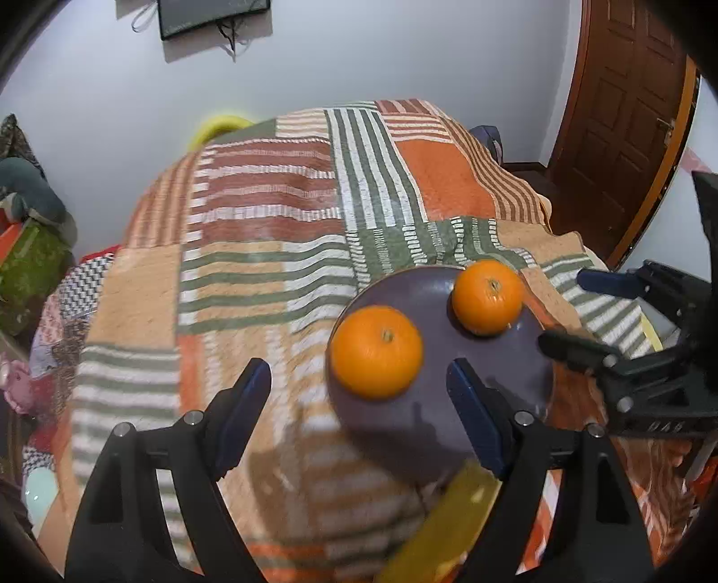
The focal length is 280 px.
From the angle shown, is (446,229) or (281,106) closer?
(446,229)

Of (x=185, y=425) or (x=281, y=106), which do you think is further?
(x=281, y=106)

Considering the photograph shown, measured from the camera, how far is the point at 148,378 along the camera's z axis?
0.19 meters

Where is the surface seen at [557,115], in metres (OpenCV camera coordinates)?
(1.412, -1.245, 1.293)

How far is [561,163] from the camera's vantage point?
1.47 metres

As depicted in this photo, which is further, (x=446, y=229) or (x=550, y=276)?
(x=446, y=229)

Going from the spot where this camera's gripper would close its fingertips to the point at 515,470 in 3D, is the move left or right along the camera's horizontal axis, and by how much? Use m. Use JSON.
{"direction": "right", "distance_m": 0.037}

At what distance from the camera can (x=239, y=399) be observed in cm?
8.1

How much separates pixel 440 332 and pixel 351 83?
3.723 feet

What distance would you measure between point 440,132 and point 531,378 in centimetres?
44.0

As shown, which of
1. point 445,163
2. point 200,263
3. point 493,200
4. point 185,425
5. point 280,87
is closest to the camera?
point 185,425

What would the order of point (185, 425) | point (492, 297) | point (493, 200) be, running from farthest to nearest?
point (493, 200), point (492, 297), point (185, 425)

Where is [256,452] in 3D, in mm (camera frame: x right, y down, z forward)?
(-80, 126, 176)

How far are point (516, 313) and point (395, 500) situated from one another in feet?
0.58

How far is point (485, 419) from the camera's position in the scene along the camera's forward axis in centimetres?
6.9

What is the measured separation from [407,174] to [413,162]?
0.04 m

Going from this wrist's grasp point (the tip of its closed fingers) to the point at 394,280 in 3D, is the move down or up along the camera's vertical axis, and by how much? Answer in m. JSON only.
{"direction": "up", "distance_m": 0.043}

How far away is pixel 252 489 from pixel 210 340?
0.463ft

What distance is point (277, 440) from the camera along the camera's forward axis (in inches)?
7.22

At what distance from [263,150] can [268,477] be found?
15.23 inches

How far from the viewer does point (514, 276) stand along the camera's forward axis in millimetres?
212

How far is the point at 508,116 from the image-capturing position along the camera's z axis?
1273 millimetres

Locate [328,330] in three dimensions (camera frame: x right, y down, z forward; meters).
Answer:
(-0.027, 0.035, 0.232)

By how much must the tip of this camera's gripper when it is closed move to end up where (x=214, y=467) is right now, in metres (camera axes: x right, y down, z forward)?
(-0.040, 0.014, -0.074)

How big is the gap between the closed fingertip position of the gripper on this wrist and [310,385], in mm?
91

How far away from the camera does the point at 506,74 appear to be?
1031 mm

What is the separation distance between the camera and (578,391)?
0.594 ft
